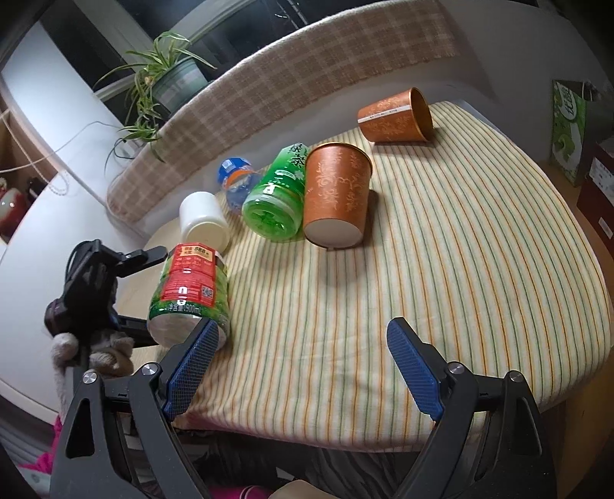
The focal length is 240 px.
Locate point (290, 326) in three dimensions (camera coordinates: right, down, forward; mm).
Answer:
(-10, 63, 203)

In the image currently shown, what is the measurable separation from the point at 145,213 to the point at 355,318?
0.65 m

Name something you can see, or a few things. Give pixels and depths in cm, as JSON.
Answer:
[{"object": "checked cushion", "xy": [292, 65], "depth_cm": 29.4}, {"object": "potted plant", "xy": [169, 81], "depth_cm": 37.8}]

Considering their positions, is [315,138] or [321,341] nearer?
[321,341]

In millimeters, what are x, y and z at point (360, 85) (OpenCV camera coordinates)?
(99, -288, 318)

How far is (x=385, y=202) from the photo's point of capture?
0.745 ft

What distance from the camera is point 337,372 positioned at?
159 mm

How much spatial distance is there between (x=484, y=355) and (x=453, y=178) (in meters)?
0.17

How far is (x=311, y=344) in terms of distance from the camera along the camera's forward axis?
0.18 meters

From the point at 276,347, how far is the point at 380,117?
0.910 feet

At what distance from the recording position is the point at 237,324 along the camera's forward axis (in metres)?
0.23

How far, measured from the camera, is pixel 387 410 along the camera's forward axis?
0.12 metres

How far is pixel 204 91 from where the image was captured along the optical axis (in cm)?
32.7

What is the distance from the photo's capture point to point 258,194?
0.23 m

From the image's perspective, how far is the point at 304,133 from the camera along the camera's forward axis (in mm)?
402

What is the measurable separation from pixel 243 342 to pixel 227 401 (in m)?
0.06

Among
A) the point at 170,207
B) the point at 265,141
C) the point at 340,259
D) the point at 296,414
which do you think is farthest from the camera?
the point at 170,207

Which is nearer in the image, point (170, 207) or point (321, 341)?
point (321, 341)
